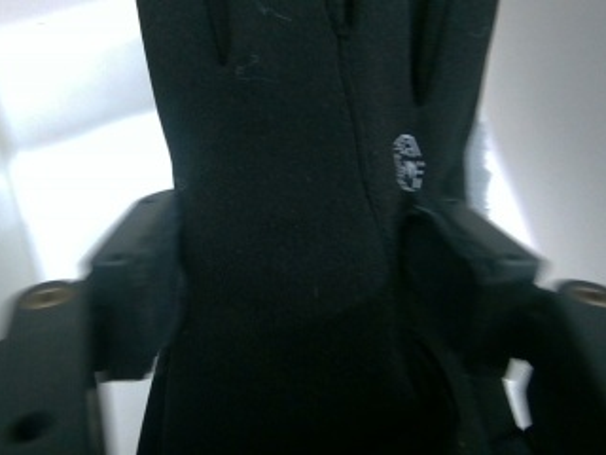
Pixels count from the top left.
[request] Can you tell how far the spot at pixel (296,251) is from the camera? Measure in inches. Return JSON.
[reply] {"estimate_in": 3.7}
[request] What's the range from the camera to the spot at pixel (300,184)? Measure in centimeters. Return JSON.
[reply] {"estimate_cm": 9.4}
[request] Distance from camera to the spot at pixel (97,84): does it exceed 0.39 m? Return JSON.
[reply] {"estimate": false}
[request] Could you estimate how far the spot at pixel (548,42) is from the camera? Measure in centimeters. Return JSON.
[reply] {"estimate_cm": 21.7}
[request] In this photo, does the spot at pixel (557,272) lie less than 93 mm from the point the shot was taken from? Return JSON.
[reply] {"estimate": false}
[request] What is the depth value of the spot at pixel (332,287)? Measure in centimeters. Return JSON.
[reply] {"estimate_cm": 9.3}
